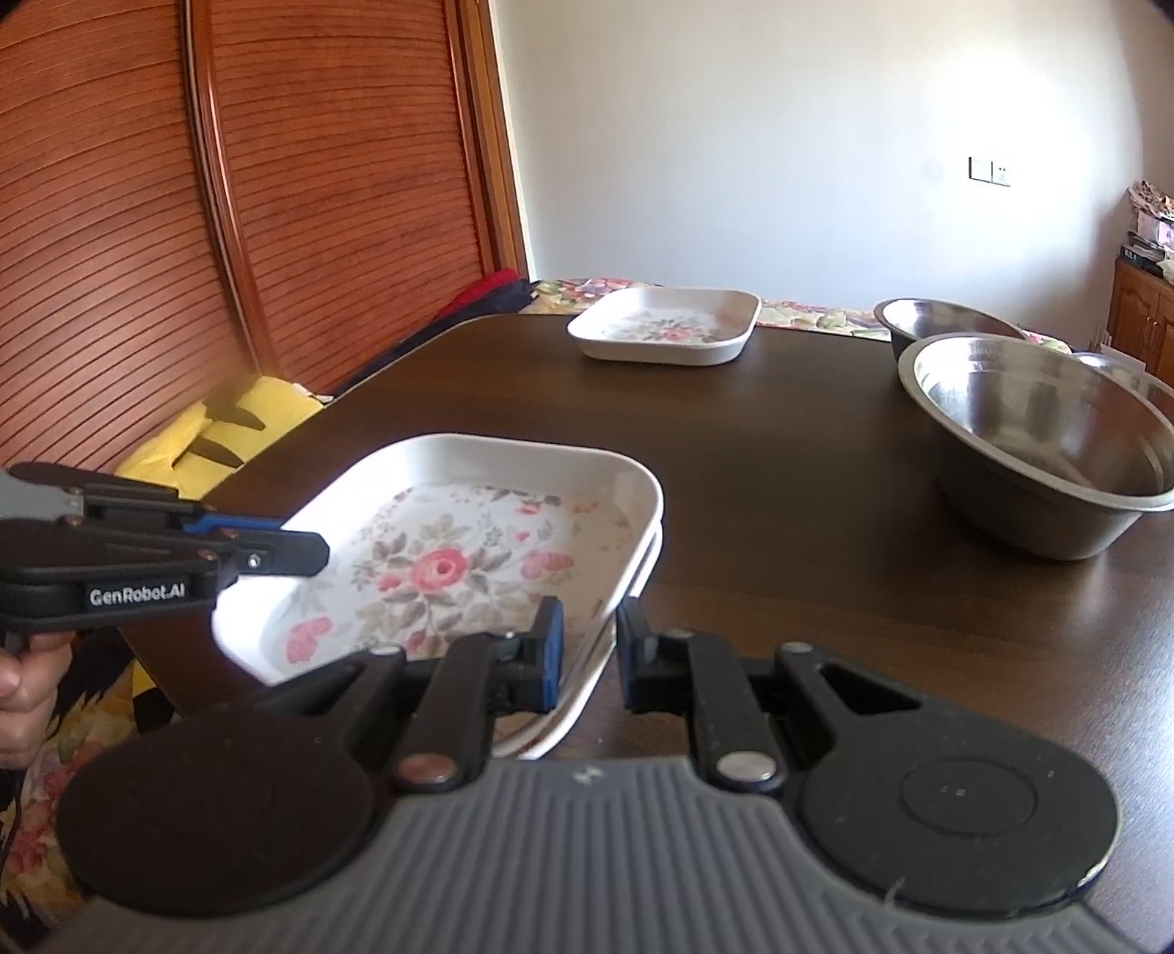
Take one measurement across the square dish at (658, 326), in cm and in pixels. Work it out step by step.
True size ≈ 15.1 cm
Edge pixels: (570, 322), (753, 329)
Apparent size = √((753 − 570)² + (329 − 322)²) = 183 px
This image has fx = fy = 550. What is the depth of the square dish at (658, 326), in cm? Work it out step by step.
Depth = focal length × true size ÷ apparent size = 550 × 15.1 ÷ 183 = 45.4 cm
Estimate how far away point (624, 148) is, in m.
1.862
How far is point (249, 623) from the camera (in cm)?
16.3
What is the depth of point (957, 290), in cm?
159.6
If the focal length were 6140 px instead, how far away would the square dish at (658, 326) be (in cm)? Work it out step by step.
Depth = focal length × true size ÷ apparent size = 6140 × 15.1 ÷ 183 = 506.6 cm
